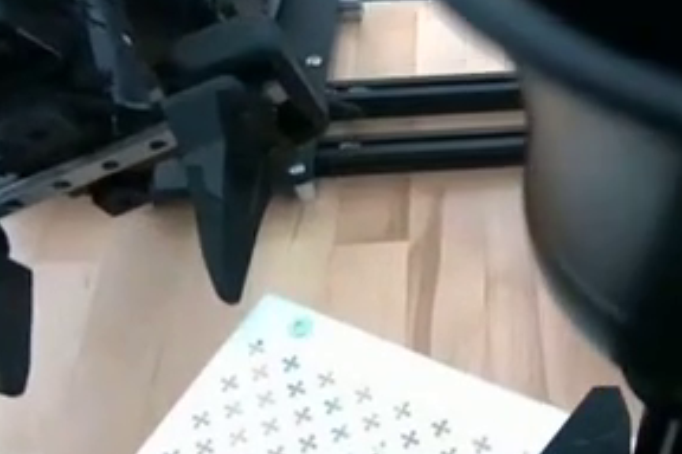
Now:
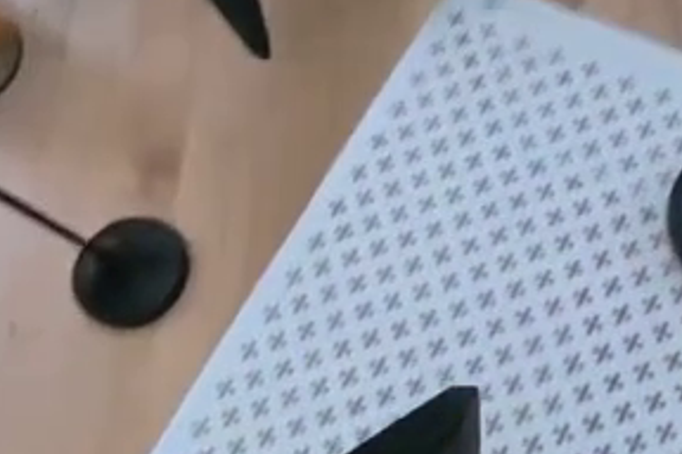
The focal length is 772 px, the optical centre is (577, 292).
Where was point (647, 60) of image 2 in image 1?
[471, 398]
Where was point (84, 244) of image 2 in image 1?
out of view
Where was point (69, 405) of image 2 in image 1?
out of view
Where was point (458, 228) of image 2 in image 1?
out of view
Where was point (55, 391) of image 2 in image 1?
out of view
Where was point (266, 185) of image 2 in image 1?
out of view
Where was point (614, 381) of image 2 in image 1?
out of view
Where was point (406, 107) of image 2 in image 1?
out of view
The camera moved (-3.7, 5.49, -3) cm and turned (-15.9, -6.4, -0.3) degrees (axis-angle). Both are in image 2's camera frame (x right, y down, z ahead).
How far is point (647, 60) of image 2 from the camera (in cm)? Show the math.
In image 1: (471, 398)
Lens distortion: small
With the camera's turn undone = (471, 398) rotated by (15.9, 6.4, 0.3) degrees = (558, 182)
Shift in y = 182 - 60 = 122 px
Pixels from centre = 182 - 292 = -110 px
Depth = (focal length * move down - pixels from centre * move ahead) / shift = (772 * 5.49 - (-110) * (-3)) / 122 = (4238.28 - 330) / 122 = 3908.28 / 122 = 32.0 cm
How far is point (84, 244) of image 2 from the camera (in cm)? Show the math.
In image 1: out of view, so can't triangulate
Estimated depth ~ 44.8 cm
